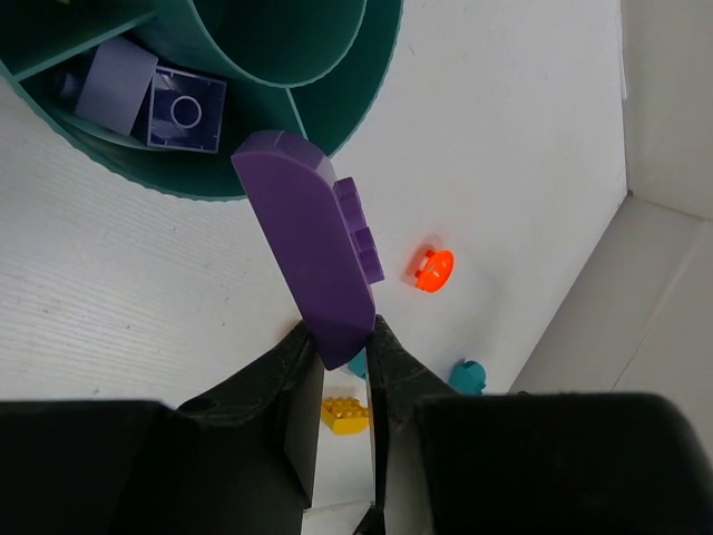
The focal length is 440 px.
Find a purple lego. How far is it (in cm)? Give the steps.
Location: (318, 234)
Opposite edges: (277, 259), (363, 219)
Size in the image = √((363 - 277)² + (259 - 219)²) = 95 px
Real size ≈ 2.4 cm
Distance from the camera = focal length × real size / size in the image = 440 × 2.4 / 95 = 11.1 cm
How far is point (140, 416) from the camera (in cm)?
3.4
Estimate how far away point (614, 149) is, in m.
0.711
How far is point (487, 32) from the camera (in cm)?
37.1
